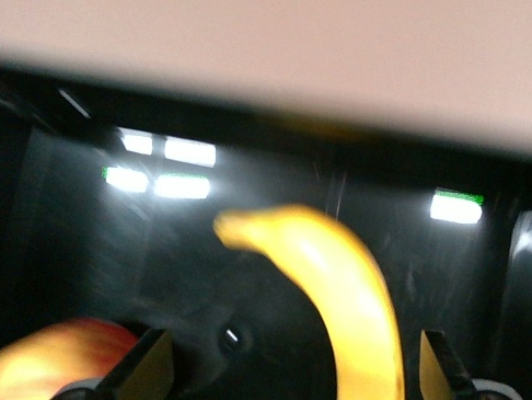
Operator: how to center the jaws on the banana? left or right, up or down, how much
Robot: 0.7 centimetres to the right, 4.1 centimetres up
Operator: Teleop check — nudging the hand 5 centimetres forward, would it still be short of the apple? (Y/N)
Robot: N
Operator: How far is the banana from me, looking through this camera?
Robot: 16.3 centimetres
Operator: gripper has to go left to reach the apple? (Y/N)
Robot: Y
